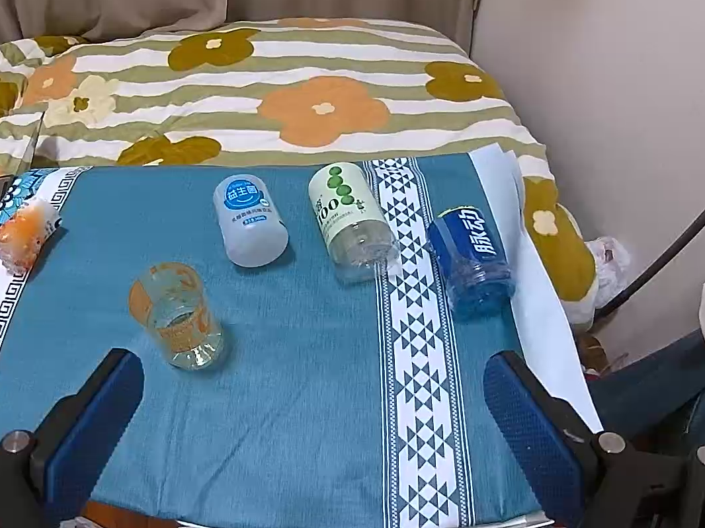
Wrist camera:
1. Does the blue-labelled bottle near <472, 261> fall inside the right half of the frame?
yes
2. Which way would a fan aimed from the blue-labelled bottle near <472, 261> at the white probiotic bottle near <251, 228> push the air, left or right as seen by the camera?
left
